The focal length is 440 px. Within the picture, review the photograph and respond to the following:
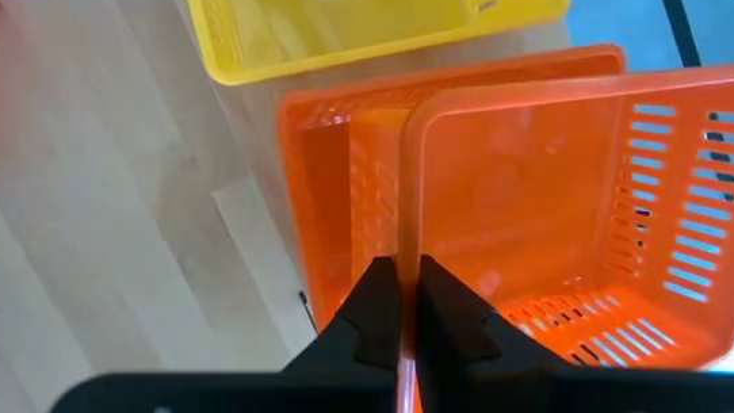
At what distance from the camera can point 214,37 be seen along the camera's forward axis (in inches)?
6.02

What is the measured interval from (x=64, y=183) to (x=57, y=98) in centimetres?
6.3

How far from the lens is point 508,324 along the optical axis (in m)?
0.07

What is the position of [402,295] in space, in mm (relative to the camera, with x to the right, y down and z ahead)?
(7, 17, 84)

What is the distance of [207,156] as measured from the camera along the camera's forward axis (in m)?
0.34

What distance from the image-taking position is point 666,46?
4.614 ft

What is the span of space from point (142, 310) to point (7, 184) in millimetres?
135

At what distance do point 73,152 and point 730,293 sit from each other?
0.40 m

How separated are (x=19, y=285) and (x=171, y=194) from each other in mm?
129

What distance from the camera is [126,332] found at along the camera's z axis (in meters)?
0.34

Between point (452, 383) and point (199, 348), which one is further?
point (199, 348)

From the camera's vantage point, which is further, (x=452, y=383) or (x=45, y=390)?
(x=45, y=390)

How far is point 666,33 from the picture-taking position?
4.598ft

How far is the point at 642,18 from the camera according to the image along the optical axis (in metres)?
1.37

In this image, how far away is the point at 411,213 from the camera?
9.1 cm

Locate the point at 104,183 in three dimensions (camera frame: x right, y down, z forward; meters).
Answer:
(-0.200, -0.018, 0.324)

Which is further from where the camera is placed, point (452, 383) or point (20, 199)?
point (20, 199)

